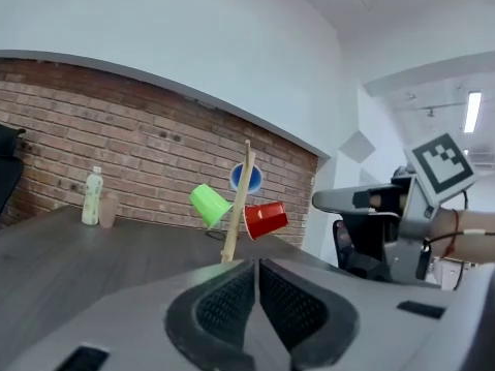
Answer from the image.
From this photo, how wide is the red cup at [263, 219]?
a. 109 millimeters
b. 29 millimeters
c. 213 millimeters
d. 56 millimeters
d
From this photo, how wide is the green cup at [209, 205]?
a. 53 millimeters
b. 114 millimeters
a
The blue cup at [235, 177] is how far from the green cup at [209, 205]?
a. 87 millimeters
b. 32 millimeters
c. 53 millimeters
a
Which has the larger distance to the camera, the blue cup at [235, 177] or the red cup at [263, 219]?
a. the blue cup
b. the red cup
a
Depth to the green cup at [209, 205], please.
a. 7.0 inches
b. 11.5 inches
b
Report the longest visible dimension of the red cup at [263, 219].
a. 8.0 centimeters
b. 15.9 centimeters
a
